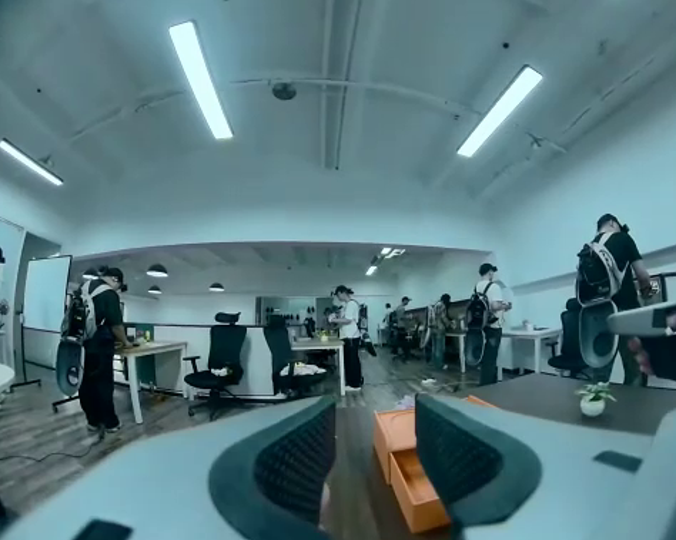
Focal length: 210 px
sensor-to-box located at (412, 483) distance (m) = 0.23
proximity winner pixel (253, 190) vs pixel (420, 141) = pixel (420, 141)
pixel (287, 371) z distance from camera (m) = 2.18
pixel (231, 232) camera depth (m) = 3.01
